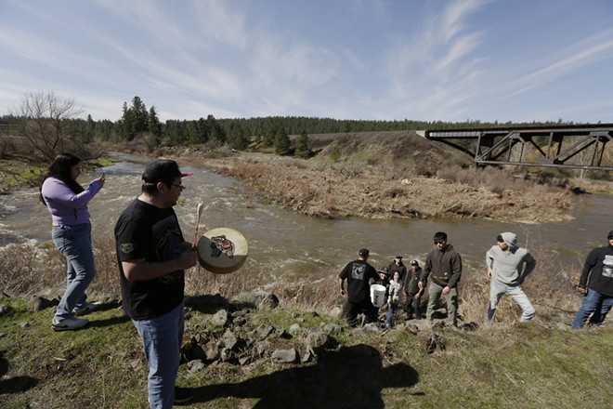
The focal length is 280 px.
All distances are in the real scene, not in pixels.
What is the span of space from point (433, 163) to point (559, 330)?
33281mm

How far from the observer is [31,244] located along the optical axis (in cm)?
1011

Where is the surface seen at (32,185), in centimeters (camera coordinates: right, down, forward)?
(-2032, -141, 2097)

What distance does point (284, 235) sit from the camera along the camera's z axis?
1412cm

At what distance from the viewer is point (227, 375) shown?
3027 millimetres

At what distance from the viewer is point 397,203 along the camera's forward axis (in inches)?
777

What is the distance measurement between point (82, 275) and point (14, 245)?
845cm

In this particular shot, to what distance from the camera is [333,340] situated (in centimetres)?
374

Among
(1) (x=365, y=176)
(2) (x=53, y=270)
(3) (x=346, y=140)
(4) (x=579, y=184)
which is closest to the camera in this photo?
(2) (x=53, y=270)

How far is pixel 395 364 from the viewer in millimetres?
3420

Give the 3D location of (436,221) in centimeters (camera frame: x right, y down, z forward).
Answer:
(834, 110, 1809)

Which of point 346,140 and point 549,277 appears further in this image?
point 346,140

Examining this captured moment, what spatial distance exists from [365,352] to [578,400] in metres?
2.17

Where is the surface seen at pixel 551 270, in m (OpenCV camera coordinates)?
(8.38, 2.24, 9.70)

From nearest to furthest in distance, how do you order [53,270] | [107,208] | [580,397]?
[580,397]
[53,270]
[107,208]

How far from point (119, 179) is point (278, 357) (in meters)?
28.5

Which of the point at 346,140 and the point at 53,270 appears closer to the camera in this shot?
the point at 53,270

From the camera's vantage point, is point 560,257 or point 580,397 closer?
point 580,397

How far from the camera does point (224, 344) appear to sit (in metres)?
3.34

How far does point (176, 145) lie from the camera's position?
65062 mm

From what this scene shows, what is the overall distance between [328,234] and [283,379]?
11769mm

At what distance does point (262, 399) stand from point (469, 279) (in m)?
7.68

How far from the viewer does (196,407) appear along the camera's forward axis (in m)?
2.62
